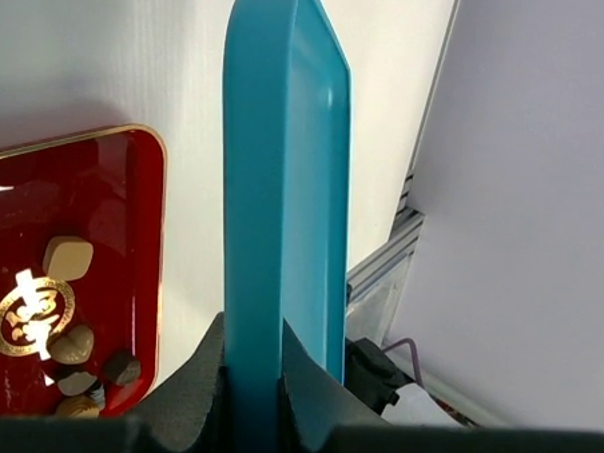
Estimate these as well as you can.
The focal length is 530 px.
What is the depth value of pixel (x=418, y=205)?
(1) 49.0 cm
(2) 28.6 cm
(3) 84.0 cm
3
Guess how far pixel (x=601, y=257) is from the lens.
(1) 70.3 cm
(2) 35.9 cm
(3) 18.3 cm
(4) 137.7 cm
1
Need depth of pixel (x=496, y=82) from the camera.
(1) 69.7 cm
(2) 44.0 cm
1
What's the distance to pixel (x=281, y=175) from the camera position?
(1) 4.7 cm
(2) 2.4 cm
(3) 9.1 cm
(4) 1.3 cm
3
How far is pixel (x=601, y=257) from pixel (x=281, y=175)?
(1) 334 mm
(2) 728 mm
2
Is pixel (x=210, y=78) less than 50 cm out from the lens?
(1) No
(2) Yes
2
